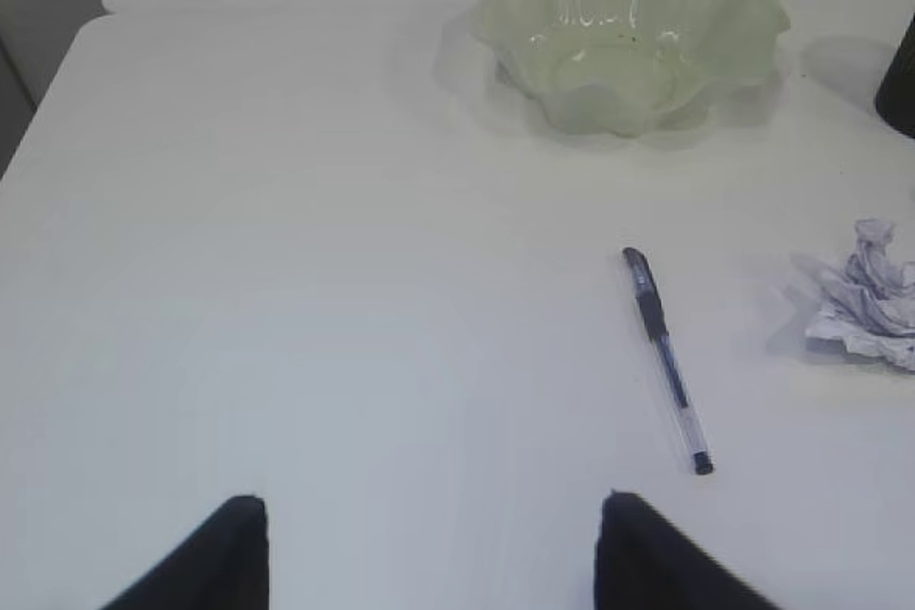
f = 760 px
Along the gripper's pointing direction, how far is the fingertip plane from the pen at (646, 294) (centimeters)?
32.4 cm.
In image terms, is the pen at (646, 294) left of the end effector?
Nope.
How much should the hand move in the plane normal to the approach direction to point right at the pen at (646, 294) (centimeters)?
Right: 12.8 cm and down: 5.8 cm.
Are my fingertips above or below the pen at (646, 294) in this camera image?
Below.
